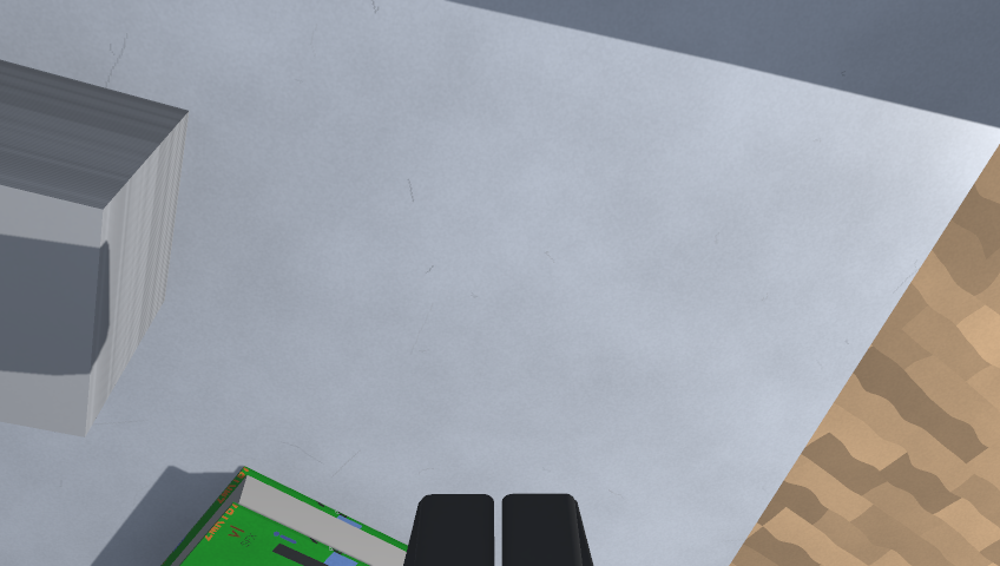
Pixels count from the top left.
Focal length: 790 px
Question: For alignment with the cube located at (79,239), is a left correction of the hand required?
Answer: Yep

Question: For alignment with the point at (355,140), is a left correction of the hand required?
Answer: Yep

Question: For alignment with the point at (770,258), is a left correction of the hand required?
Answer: Nope

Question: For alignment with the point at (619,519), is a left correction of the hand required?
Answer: Nope

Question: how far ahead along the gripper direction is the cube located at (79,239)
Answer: 3.9 cm

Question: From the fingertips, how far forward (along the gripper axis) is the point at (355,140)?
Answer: 8.8 cm

